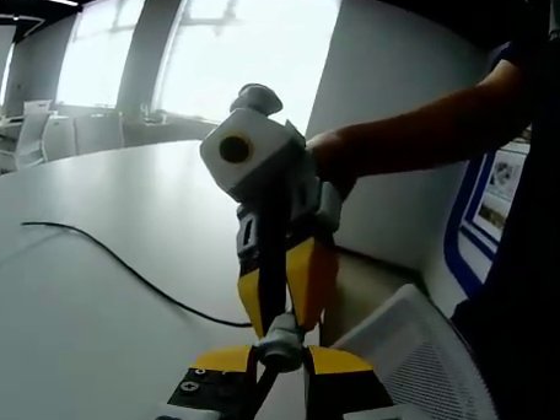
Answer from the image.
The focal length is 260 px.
### How far back from the lens is the spot at (495, 242) in cm?
about 124 cm

### How far back from the lens is the spot at (79, 145) in cm?
about 128 cm

### How far back from the lens is the spot at (491, 252) in cm?
about 125 cm

### How far back from the lens is the spot at (429, 199) in cm?
about 205 cm

### How far back from the lens is the spot at (318, 127) in cm?
about 219 cm

### How far back from the lens is the spot at (291, 71) in cm?
about 219 cm

